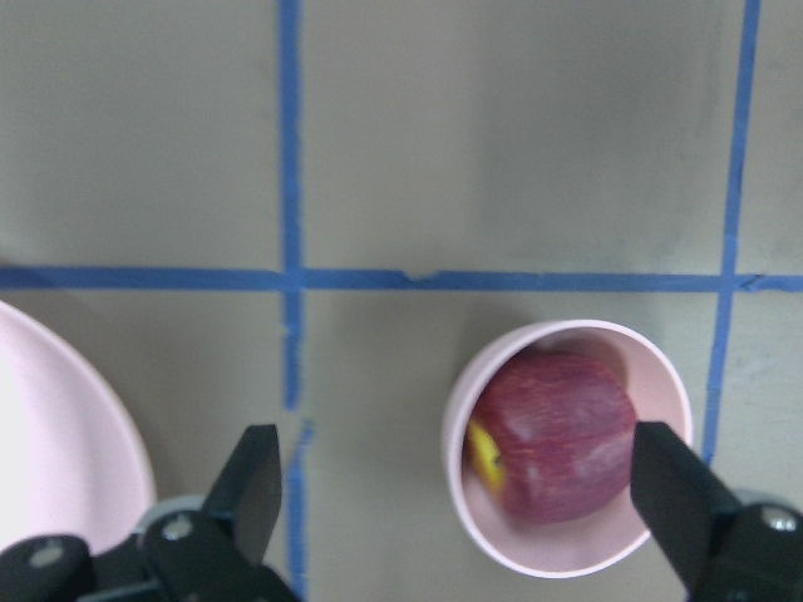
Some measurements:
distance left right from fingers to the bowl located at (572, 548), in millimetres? Close to 63 millimetres to the right.
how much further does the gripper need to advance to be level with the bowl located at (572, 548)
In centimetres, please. Still 10.3 centimetres.
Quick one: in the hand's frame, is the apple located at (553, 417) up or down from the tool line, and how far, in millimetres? The gripper should go 31 millimetres down.
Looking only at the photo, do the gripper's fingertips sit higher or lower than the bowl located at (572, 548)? In the photo, the gripper's fingertips appear higher than the bowl located at (572, 548).
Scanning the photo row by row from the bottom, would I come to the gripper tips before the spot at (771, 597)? No.
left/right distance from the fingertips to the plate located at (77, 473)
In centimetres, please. 15.8 centimetres to the left, more or less.
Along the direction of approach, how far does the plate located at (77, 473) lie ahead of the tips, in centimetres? About 8.1 centimetres along the axis.
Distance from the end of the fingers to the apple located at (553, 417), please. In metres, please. It's 0.105 metres.
